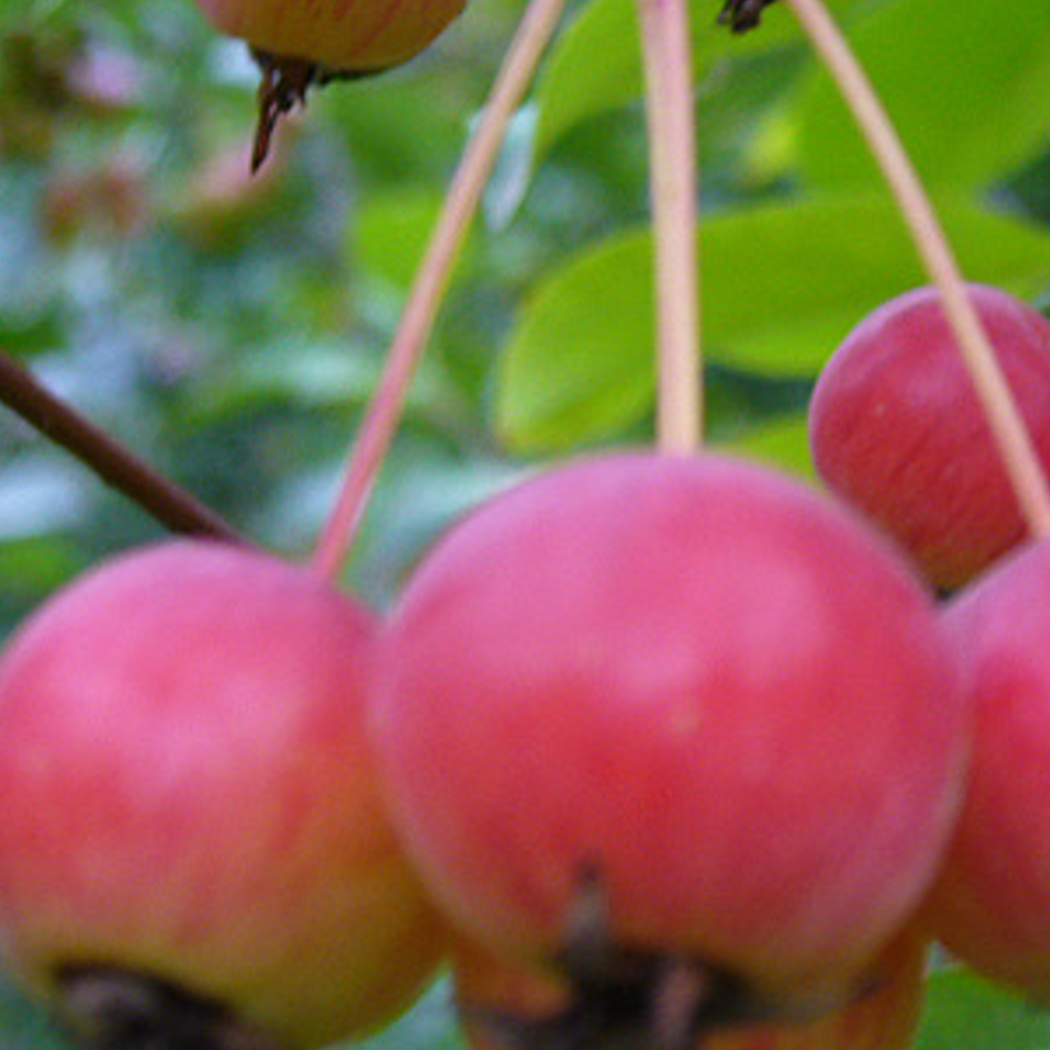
Question: Say the depth of the fruit stem at (463, 201). Answer in mm.
Answer: 168

Question: Between the fruit stem at (463, 201) and the surface at (757, 313), what's the distance (mm)?
Answer: 157

Question: Please determine how far apart the surface at (603, 495) and the crabapple at (673, 747) are. Answer in mm.
Answer: 13

Question: what is distance of the surface at (603, 495) to the camera
Answer in mm.
Answer: 157

Question: The crabapple at (673, 747): less than 120 mm from camera? (Y/N)
Answer: N

Question: How far away does the surface at (929, 516) sit from the point where this was shot (mm)?
Answer: 211

Question: I'm trying to tell which is farther from the camera, the surface at (1016, 883) or the surface at (757, 313).
Answer: surface at (757, 313)

Question: I'm wondering how far the surface at (929, 516) is from the surface at (1016, 883). Answer in mm.
Answer: 52

